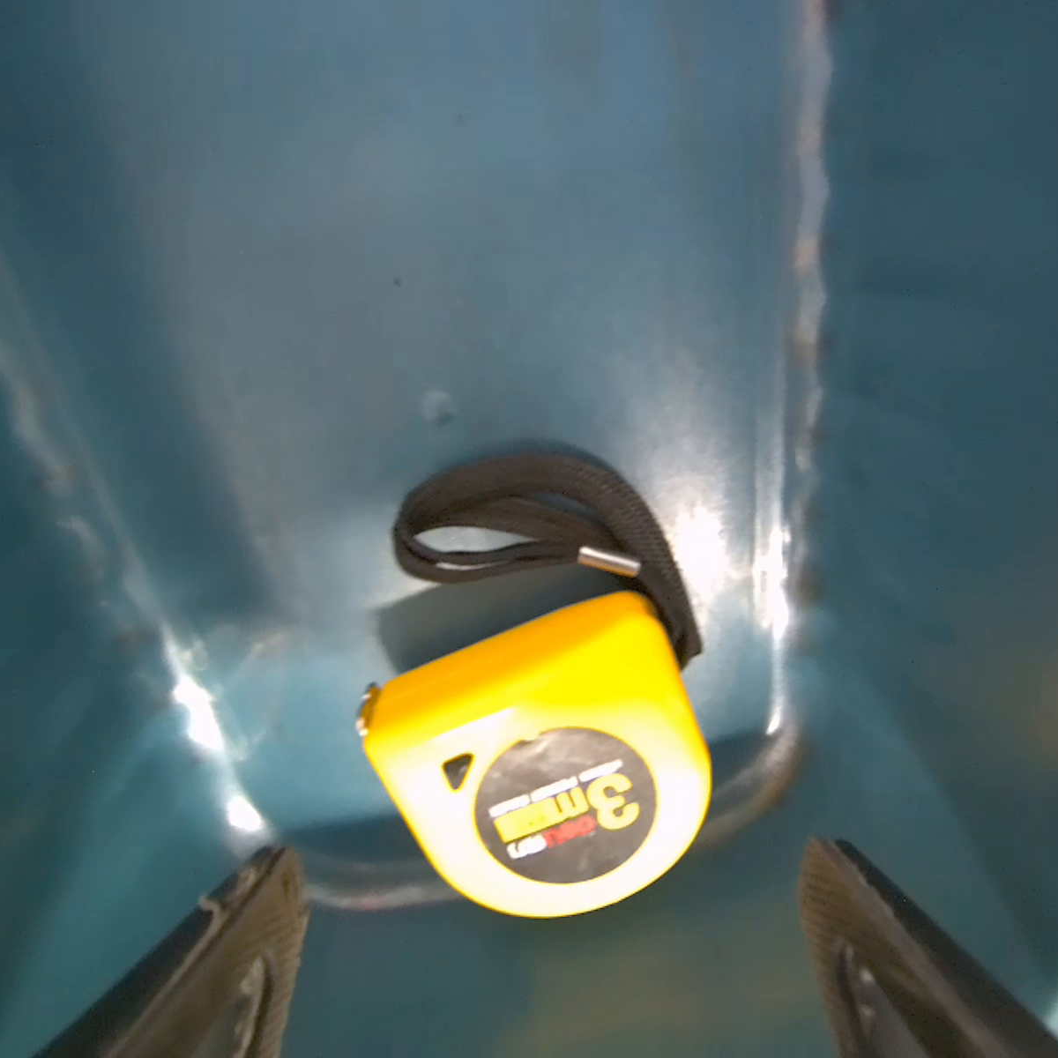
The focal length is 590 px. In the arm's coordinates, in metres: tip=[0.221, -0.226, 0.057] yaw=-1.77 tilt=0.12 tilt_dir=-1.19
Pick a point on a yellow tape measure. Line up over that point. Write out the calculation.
Yellow tape measure: at (538, 755)
Spot straight below the gripper: (522, 797)
Offset right in the image ~ 0.003 m
Offset up in the image ~ 0.008 m
Image right, in the arm's axes = (cos(yaw), sin(yaw)) = (cos(-1.77), sin(-1.77)) = (-0.198, -0.980)
Image up, in the arm's axes = (-sin(yaw), cos(yaw)) = (0.980, -0.198)
Move = offset right * image right + offset up * image up = 0.003 * (-0.198, -0.980) + 0.008 * (0.980, -0.198) = (0.007, -0.005) m
Goal = tip + move = (0.221, -0.226) + (0.007, -0.005) = (0.228, -0.231) m
Length of the move = sqrt(0.007**2 + (-0.005)**2) = 0.009 m
Lined up before moving (within 0.02 m)? 0.009 < 0.02, so yes
